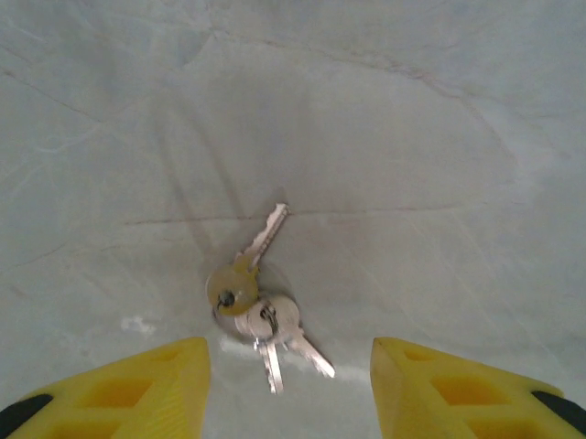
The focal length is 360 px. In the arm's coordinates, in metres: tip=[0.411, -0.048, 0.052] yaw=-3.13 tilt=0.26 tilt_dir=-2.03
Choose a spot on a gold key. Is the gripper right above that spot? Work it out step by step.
Gold key: at (231, 287)
Going straight down, the gripper lands at: (281, 311)
Gap right in the picture ≈ -0.015 m
Gap up in the picture ≈ 0.010 m
Picture right, in the arm's axes = (cos(yaw), sin(yaw)) = (cos(-3.13), sin(-3.13)) = (-1.000, -0.012)
Picture up, in the arm's axes = (-sin(yaw), cos(yaw)) = (0.012, -1.000)
Move = gap right × picture right + gap up × picture up = -0.015 × (-1.000, -0.012) + 0.010 × (0.012, -1.000) = (0.015, -0.010) m
Goal = tip + move = (0.411, -0.048) + (0.015, -0.010) = (0.426, -0.058) m
Distance to move = √(0.015² + (-0.010)²) = 0.018 m
Lined up (within 0.02 m)? 0.018 < 0.02, so yes
